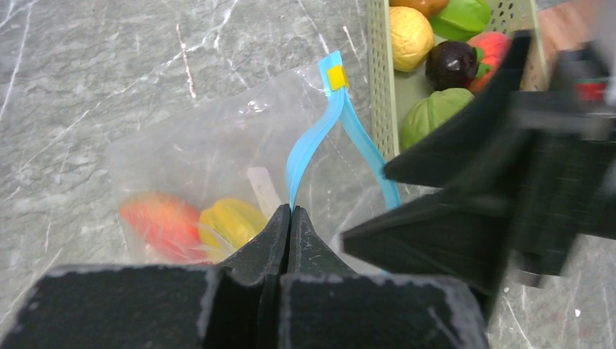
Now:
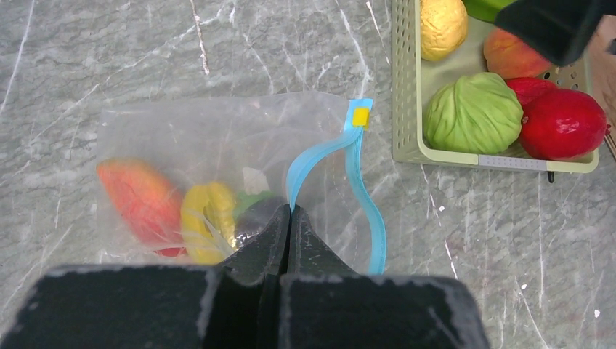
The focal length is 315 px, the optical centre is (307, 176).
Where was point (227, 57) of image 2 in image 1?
[213, 81]
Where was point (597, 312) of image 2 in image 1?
[577, 311]
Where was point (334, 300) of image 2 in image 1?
on the gripper
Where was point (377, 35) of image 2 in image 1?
[354, 57]
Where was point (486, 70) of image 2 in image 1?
[454, 86]
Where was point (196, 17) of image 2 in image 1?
[182, 45]
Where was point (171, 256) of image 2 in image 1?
hidden
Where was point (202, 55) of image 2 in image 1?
[188, 80]
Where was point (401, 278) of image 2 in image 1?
on the gripper
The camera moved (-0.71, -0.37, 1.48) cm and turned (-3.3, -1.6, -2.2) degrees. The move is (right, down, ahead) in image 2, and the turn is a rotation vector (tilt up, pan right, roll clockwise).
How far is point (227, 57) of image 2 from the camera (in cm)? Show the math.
In image 1: (213, 81)
Lens distortion: small
Corrected for the turn = (213, 81) rotated by (3.3, 1.6, 2.2) degrees = (225, 58)
Parallax in x = 225 - 227 = -2 px, too small to triangulate
Depth by eye ≈ 37.3 cm
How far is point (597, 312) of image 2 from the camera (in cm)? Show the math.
In image 1: (577, 311)
Lens distortion: small
Corrected for the turn = (577, 311) rotated by (3.3, 1.6, 2.2) degrees = (581, 303)
Parallax in x = 581 - 597 = -16 px
Pixels from centre = 581 - 307 = 274 px
Depth = (focal length × move right - pixels from centre × move ahead) / parallax = (315 × (-0.71) - 274 × 1.48) / (-16) = (-223.65 - 405.52) / (-16) = -629.17 / (-16) = 39.3 cm
